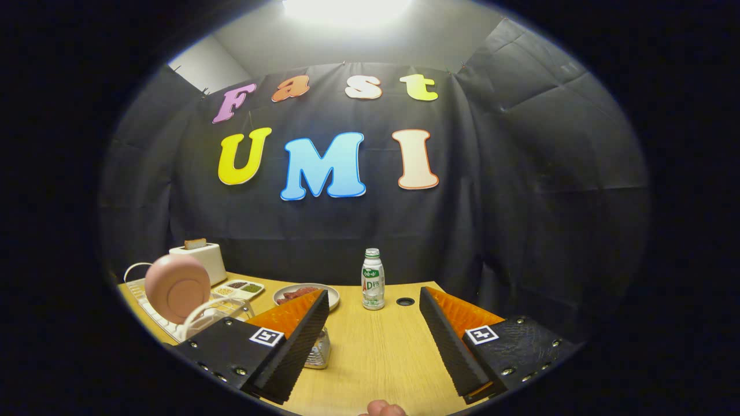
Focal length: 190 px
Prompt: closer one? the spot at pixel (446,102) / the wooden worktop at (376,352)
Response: the wooden worktop at (376,352)

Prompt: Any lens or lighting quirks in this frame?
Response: It's a strong fisheye view with black corners, and the ceiling light is blown out.

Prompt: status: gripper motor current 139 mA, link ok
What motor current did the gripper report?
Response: The gripper reported 139 mA.

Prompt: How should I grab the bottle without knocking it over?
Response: Keep it upright, close both jaws evenly around its body and squeeze gently.

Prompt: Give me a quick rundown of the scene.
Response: A two-jaw gripper with orange and black fingers faces a light wood table holding a white and green bottle, a round dish, a pink round item in a white rack and a white toaster. Behind it, a black curtain carries colourful letters spelling "Fast UMI".

